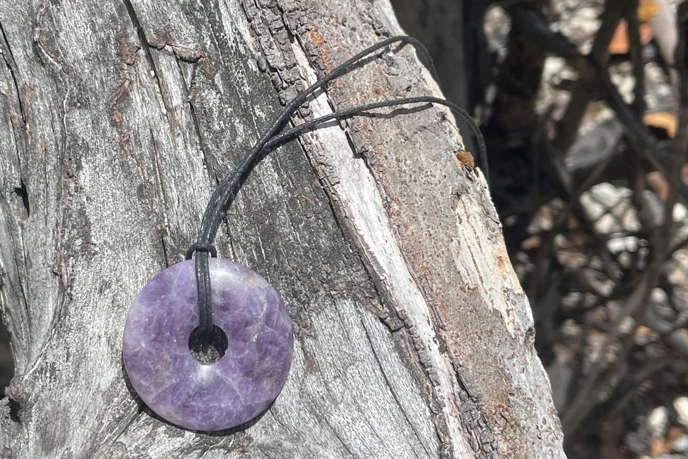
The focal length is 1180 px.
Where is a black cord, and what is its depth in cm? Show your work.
Position in the image: (285, 138)
Edges: (186, 256), (423, 47)
Apparent size = √((423 − 186)² + (256 − 47)²) = 316 px
Real size ≈ 7.4 cm
Depth = focal length × real size / apparent size = 1180 × 7.4 / 316 = 27.6 cm
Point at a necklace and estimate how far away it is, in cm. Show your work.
Position in the image: (226, 304)
Edges: (159, 416), (389, 37)
Apparent size = √((389 − 159)² + (416 − 37)²) = 443 px
Real size ≈ 10.4 cm
Depth = focal length × real size / apparent size = 1180 × 10.4 / 443 = 27.7 cm
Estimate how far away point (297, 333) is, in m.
0.279
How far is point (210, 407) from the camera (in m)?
0.271
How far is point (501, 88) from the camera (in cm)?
45.1
